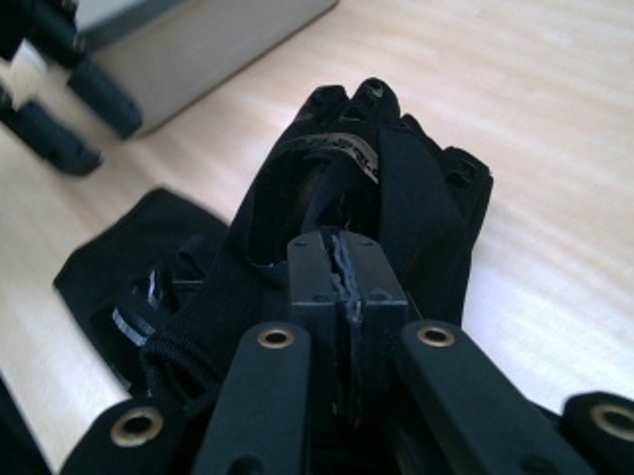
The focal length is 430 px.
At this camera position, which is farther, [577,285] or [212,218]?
[212,218]

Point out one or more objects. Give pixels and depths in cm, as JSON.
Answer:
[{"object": "flat glove", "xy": [143, 268], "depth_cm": 23.6}]

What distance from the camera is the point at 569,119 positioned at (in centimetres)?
27.9

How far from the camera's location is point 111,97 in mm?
222

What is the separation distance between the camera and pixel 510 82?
11.99 inches

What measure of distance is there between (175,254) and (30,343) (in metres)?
0.093

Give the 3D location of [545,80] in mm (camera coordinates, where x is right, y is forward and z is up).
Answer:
(156, 302, 108)

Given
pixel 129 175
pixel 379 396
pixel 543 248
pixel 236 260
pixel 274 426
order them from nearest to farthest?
pixel 274 426 < pixel 379 396 < pixel 236 260 < pixel 543 248 < pixel 129 175

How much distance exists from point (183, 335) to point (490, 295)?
15.7 centimetres

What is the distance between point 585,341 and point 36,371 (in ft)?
0.894

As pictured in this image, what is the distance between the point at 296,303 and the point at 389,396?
0.024 m

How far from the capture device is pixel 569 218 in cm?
23.9

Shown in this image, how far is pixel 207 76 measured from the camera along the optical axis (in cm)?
32.3

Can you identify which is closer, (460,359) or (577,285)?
(460,359)

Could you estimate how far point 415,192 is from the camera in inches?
6.14

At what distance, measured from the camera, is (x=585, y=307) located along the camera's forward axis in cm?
21.0

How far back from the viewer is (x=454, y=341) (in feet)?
0.232

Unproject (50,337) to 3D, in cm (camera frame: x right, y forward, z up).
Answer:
(-14.7, 22.9, -5.5)
